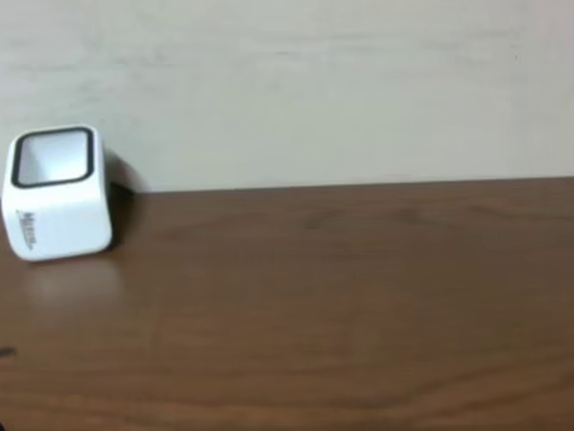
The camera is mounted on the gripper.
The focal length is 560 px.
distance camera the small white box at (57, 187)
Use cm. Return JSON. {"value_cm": 47.3}
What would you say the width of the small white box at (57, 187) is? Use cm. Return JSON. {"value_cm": 8.7}
